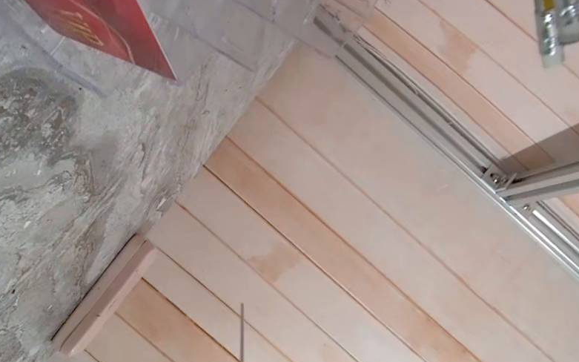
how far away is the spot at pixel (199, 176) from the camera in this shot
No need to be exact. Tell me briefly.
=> From where the picture was taken, the spot at pixel (199, 176) is about 77cm away.
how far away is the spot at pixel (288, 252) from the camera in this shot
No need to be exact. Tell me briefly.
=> From where the picture was taken, the spot at pixel (288, 252) is about 78cm away.
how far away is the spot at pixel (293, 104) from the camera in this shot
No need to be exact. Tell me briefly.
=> From where the picture was taken, the spot at pixel (293, 104) is about 80cm away.
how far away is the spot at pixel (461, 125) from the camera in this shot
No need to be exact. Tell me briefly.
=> From where the picture was taken, the spot at pixel (461, 125) is about 79cm away.
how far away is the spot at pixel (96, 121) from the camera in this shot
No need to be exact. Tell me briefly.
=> From where the picture was taken, the spot at pixel (96, 121) is about 30cm away.
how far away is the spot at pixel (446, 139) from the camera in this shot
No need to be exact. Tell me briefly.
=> From where the picture was taken, the spot at pixel (446, 139) is about 80cm away.
